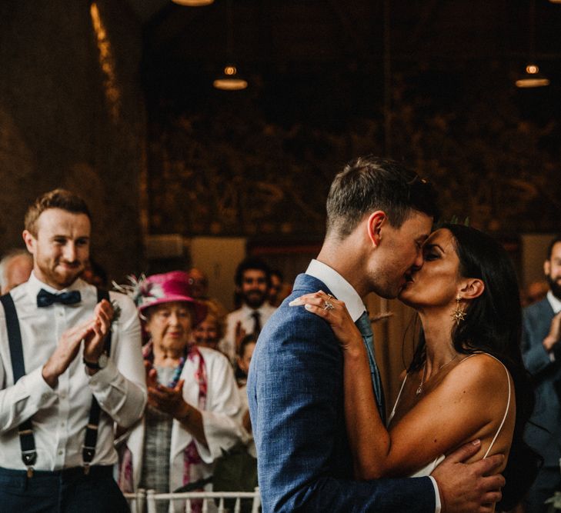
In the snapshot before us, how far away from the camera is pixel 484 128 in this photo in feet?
36.9

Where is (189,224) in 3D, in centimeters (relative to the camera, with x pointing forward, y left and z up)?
(1120, 117, 41)

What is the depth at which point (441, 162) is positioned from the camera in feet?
37.0

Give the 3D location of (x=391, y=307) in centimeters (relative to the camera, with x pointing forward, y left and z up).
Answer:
(314, -40, -18)

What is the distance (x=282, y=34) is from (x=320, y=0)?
67 centimetres

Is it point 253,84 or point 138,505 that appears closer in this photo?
point 138,505

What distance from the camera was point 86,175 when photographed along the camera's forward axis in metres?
7.86

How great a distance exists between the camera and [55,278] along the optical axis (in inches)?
126

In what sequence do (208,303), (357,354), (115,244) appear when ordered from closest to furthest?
(357,354) < (208,303) < (115,244)

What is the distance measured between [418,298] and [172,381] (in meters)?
1.96

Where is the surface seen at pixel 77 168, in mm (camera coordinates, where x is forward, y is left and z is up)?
(7543, 1763, 761)

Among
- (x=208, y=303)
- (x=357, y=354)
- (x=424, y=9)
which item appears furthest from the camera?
(x=424, y=9)

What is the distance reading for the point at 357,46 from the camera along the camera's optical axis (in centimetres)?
1109

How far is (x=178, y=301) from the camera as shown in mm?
4238

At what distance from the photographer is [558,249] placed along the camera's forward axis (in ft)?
15.4

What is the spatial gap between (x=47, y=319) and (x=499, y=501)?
173 cm

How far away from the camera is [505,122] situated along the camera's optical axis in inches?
442

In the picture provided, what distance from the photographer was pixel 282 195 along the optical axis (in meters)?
11.3

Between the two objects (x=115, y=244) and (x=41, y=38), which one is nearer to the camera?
(x=41, y=38)

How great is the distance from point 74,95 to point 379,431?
615cm

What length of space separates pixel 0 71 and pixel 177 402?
3.11m

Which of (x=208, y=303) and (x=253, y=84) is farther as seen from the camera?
(x=253, y=84)

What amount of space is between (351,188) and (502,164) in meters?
9.72
